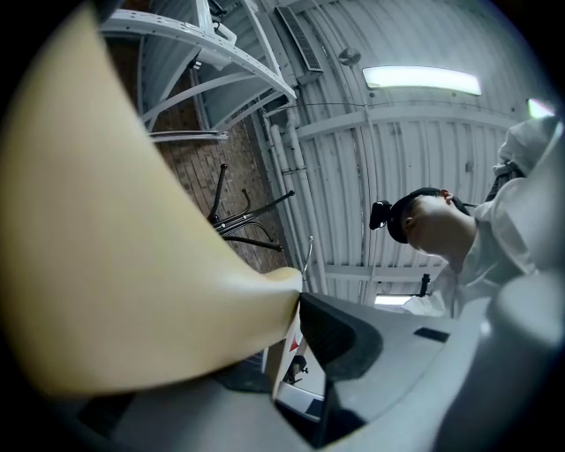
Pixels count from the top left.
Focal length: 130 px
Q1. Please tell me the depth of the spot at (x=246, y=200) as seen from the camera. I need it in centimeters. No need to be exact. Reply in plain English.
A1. The camera sees the spot at (x=246, y=200) at a depth of 121 centimeters.

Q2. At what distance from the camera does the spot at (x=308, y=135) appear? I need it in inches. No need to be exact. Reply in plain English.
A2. The spot at (x=308, y=135) lies at roughly 51 inches from the camera.

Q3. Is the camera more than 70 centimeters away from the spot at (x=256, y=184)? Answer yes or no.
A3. Yes.

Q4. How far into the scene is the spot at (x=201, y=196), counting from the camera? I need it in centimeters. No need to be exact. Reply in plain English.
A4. Along the camera's viewing axis, the spot at (x=201, y=196) is 84 centimeters out.

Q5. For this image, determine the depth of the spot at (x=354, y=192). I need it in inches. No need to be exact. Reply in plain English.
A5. The depth of the spot at (x=354, y=192) is 59 inches.

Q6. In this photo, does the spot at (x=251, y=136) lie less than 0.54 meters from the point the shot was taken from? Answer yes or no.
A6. No.

